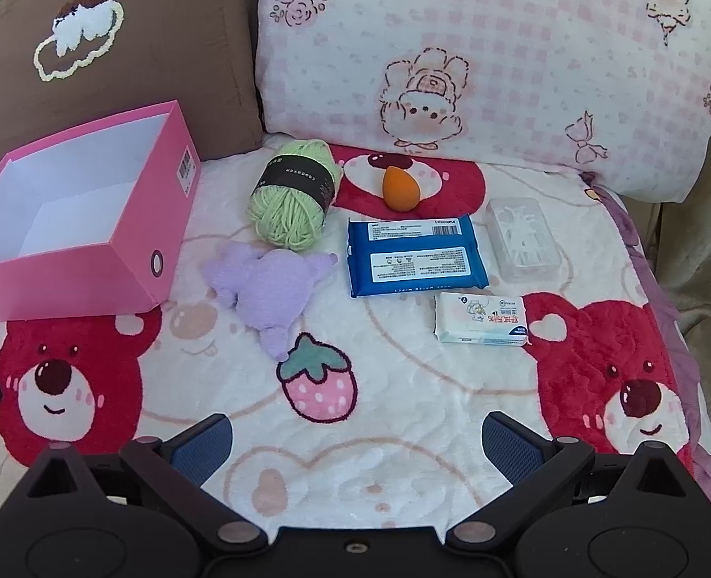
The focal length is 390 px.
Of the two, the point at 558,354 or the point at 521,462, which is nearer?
the point at 521,462

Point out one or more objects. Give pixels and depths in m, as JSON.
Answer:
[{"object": "blanket", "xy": [411, 437], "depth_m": 0.287}]

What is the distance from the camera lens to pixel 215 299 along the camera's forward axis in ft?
1.195

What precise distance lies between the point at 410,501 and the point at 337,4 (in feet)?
1.506

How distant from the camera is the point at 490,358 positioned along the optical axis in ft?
1.070

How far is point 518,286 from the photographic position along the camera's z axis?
0.373 m

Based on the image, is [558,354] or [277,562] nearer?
[277,562]

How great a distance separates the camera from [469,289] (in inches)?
14.60

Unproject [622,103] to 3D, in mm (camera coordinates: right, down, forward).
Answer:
(327, -239, 375)

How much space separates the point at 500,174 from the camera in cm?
45.5

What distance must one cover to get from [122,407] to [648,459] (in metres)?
0.367

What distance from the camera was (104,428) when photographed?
28.9cm

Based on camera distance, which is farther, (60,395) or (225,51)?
(225,51)

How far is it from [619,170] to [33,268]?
680 millimetres

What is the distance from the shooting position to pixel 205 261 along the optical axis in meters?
0.388

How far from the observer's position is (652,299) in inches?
13.97

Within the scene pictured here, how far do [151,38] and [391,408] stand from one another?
0.450 metres

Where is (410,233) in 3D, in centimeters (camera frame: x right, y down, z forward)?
(5.3, -5.4, 37.8)
